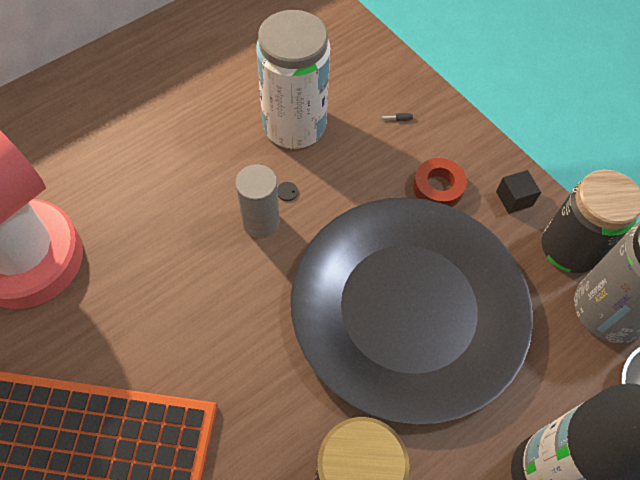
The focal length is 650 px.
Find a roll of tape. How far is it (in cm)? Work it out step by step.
Position in the image: (444, 172)
Edges: (416, 174), (465, 186)
Apparent size = √((465 - 416)² + (186 - 174)²) = 50 px
True size ≈ 5.8 cm
Distance = focal length · true size / apparent size = 650 · 5.8 / 50 = 75.4 cm
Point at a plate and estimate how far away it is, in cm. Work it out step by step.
Position in the image: (411, 310)
Edges: (291, 311), (531, 311)
Apparent size = 531 - 291 = 240 px
True size ≈ 25.1 cm
Distance = focal length · true size / apparent size = 650 · 25.1 / 240 = 68.0 cm
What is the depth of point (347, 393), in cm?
63.9
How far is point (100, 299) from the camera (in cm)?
69.6
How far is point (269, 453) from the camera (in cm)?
62.8
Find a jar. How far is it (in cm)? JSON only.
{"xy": [293, 77], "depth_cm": 67.5}
